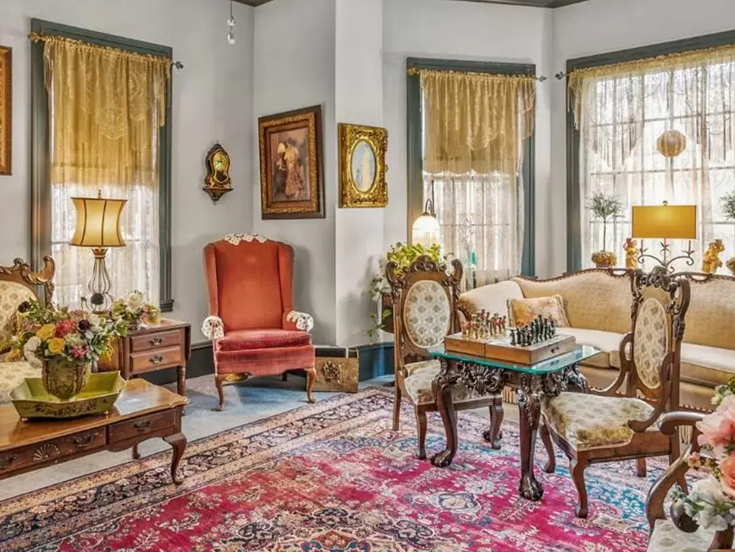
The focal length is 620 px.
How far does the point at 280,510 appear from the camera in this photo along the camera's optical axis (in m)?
3.11

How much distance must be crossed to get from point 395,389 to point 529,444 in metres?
1.29

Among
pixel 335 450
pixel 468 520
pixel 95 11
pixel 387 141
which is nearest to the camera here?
pixel 468 520

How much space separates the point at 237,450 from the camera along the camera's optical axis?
12.8ft

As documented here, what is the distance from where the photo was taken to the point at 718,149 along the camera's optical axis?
17.9 ft

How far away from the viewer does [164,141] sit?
519 centimetres

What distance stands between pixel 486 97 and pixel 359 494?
161 inches

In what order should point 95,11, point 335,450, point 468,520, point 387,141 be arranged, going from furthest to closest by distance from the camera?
point 387,141, point 95,11, point 335,450, point 468,520

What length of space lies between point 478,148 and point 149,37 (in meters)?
3.19

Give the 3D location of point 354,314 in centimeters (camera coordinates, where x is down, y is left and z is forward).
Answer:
(33, 13, 552)

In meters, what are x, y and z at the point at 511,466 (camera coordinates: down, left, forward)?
(1.10, -0.82, 3.78)

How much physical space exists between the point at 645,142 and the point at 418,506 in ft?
13.6

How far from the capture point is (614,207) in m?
5.90

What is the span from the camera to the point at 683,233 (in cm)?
516

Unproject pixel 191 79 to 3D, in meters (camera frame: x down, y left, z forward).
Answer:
(-1.77, 1.60, 5.40)

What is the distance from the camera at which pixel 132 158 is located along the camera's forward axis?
16.3ft

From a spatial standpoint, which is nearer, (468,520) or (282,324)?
(468,520)

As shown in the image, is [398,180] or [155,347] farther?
[398,180]

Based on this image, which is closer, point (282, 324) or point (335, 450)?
point (335, 450)

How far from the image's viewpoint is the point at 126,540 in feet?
9.14

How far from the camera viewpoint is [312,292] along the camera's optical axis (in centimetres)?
553

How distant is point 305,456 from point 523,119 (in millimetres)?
3975

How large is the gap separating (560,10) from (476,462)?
4.56 m
